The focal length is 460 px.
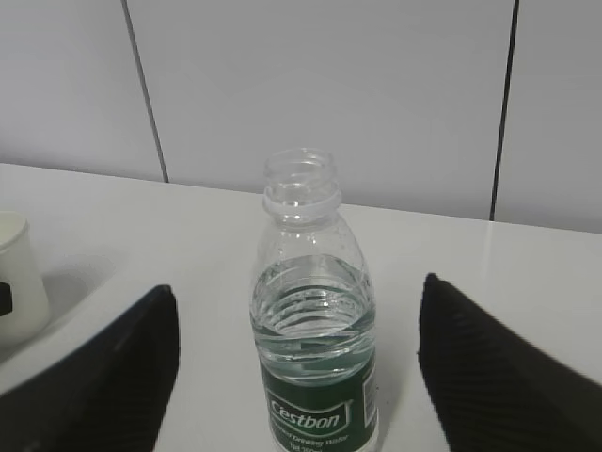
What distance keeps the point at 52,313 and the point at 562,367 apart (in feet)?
1.331

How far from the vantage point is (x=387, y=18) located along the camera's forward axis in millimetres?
415

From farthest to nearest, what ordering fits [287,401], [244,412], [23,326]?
[23,326], [244,412], [287,401]

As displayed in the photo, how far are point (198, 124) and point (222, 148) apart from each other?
39 millimetres

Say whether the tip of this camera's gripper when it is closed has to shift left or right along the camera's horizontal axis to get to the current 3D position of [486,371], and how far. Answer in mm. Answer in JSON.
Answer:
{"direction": "right", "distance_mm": 34}

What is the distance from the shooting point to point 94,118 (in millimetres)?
614

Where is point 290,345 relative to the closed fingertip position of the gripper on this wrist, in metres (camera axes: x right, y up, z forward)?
(-0.005, -0.034, 0.080)

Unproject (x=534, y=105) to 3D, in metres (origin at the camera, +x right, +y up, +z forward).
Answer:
(0.200, 0.089, 0.403)

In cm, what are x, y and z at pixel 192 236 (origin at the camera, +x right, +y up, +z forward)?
(-11.5, -2.9, 47.8)

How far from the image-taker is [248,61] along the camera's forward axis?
487 mm

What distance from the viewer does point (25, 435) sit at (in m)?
0.061

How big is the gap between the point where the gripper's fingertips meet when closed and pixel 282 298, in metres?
0.087

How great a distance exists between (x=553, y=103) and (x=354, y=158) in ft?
0.625

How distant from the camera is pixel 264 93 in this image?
0.499 meters

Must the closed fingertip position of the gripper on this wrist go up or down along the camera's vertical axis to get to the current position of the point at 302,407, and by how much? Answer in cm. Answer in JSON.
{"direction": "down", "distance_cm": 6.5}

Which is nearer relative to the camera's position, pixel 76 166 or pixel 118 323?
pixel 118 323

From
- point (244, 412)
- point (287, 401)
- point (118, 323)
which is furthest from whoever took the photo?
point (244, 412)

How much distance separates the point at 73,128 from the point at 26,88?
0.082 metres

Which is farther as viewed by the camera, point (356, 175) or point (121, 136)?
point (121, 136)

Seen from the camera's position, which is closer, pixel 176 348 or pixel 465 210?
pixel 176 348

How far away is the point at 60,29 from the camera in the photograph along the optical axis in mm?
563

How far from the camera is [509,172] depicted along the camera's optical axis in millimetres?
440

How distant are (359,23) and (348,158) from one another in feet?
0.449

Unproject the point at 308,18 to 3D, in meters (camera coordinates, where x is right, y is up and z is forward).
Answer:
(0.005, 0.182, 0.442)

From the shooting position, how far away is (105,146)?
633 mm

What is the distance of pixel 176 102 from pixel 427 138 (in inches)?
11.59

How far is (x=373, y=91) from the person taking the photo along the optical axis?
0.452 meters
